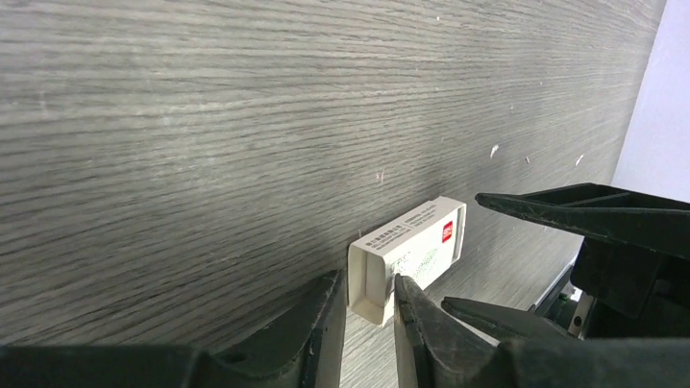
Distance the end effector must still advance to draw level with the small white staple box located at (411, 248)?
13 millimetres

Right or left: which way to slide the gripper toward the small white staple box?
right

